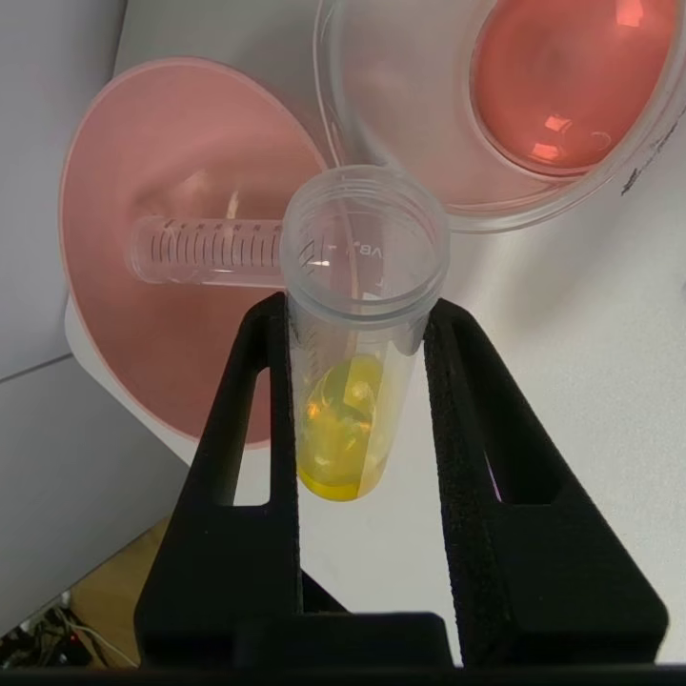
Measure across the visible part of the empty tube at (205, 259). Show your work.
Actual size ≈ 2.9 cm
Edge pixels: (204, 285), (207, 218)
Apparent size = √((207 − 204)² + (285 − 218)²) = 67 px
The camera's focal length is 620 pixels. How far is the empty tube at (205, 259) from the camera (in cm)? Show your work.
Depth = focal length × actual size / apparent size = 620 × 2.9 / 67 = 26.8 cm
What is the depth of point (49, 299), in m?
0.394
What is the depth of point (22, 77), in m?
0.287
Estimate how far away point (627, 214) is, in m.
0.215
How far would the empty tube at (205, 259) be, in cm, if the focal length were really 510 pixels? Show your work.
Depth = focal length × actual size / apparent size = 510 × 2.9 / 67 = 22.1 cm
